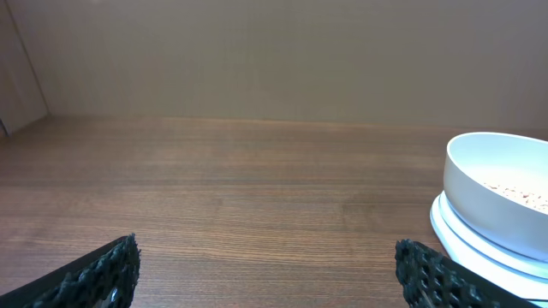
sideways move to the white scale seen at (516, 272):
9.0 inches to the right
the white scale camera range:
10.2 inches
end effector tip to the white bowl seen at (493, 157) distance:
14.7 inches
Hand cam up/down from the gripper axis for the white scale:
Down
